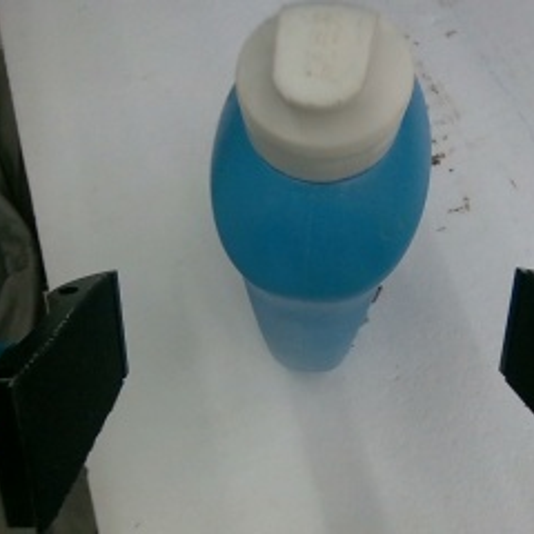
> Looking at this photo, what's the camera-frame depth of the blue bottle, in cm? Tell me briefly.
Roughly 8.5 cm.
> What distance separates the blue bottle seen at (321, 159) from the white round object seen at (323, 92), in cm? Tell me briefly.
1.3 cm or so.
